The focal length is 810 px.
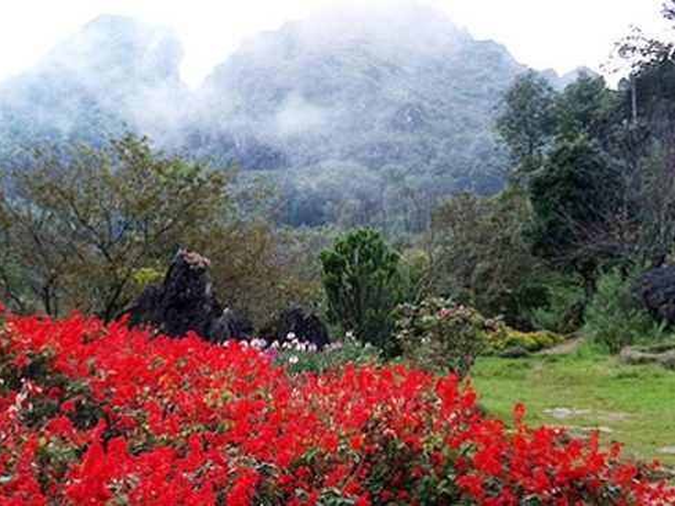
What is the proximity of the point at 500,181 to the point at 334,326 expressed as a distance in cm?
3595

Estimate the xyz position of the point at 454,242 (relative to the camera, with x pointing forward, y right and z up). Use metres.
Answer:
(19.55, 2.80, 0.25)

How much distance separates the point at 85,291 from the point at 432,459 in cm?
987

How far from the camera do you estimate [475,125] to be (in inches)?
2744

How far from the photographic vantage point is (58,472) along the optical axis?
106 inches

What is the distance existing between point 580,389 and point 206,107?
62980mm

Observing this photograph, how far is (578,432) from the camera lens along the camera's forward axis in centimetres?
699

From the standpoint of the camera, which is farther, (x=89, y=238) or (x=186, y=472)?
(x=89, y=238)

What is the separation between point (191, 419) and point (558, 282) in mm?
18002

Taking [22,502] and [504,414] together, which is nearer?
[22,502]

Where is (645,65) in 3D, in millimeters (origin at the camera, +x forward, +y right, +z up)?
(26020, 9718, 5929)

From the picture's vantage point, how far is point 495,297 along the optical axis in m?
19.1

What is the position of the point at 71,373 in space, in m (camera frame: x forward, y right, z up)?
(3.60, -1.21, -0.55)

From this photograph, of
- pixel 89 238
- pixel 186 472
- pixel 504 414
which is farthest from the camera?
pixel 89 238

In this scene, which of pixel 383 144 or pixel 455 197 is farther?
pixel 383 144

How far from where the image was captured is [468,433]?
3250 mm

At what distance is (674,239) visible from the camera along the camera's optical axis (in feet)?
57.2

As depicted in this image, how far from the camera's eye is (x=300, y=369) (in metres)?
7.79

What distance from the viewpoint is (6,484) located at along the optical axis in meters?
2.44

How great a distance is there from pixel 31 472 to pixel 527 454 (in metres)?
1.75

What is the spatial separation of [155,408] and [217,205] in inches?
373

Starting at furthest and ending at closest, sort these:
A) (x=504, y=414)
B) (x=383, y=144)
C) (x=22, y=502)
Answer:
(x=383, y=144)
(x=504, y=414)
(x=22, y=502)

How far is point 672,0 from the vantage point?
23.7 metres
